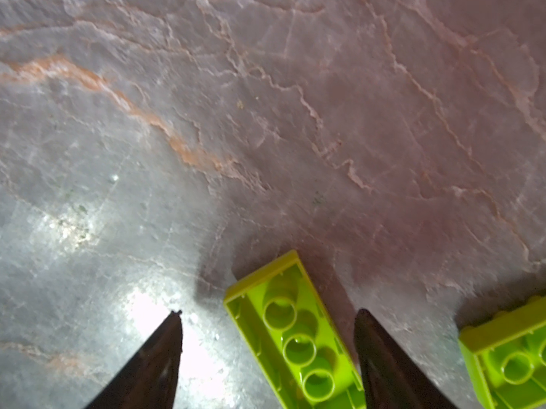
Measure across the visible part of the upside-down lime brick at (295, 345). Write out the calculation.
True size ≈ 3.2 cm
Endpoints: (259, 364), (333, 326)
Size in the image = √((333 − 259)² + (364 − 326)²) = 83 px
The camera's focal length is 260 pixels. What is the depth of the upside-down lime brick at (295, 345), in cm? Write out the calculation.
Distance from the camera = focal length × true size / size in the image = 260 × 3.2 / 83 = 10.0 cm
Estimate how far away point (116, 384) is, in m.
0.064
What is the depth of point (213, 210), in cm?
10.4
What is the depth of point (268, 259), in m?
0.108
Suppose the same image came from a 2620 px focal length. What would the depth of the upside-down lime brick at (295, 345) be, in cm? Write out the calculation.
Distance from the camera = focal length × true size / size in the image = 2620 × 3.2 / 83 = 101.0 cm
